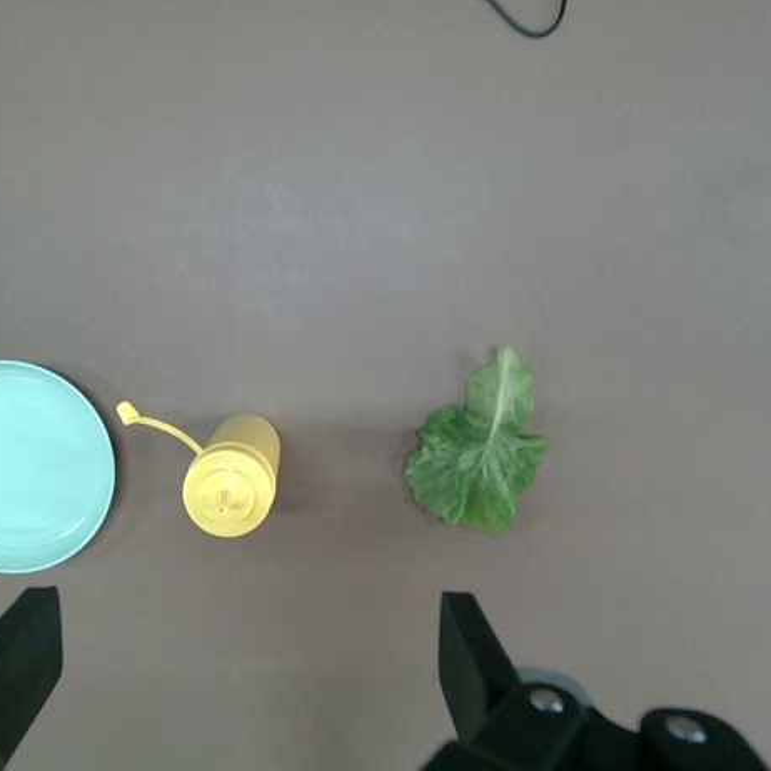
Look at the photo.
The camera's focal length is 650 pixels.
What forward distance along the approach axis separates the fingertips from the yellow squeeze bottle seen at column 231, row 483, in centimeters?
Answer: Approximately 26.6 centimeters.
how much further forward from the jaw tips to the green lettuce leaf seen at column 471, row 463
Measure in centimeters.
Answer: The green lettuce leaf seen at column 471, row 463 is 41.0 centimeters ahead.
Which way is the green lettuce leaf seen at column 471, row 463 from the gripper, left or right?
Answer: I'd say right.
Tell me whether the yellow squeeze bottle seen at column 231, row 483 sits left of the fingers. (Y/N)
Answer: Y
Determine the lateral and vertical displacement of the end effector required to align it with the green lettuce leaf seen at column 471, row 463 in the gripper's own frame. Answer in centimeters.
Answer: In gripper coordinates, pointing the fingers straight at the green lettuce leaf seen at column 471, row 463 calls for a shift of 16.9 centimeters to the right and 6.9 centimeters down.
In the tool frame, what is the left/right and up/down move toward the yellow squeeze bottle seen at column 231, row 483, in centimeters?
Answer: Aligning the claw with the yellow squeeze bottle seen at column 231, row 483 in the gripper's frame takes 3.3 centimeters to the left and 4.5 centimeters down.
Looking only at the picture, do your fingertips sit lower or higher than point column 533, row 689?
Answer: The fingertips are higher in the picture.
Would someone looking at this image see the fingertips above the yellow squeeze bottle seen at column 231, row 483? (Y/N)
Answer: N.
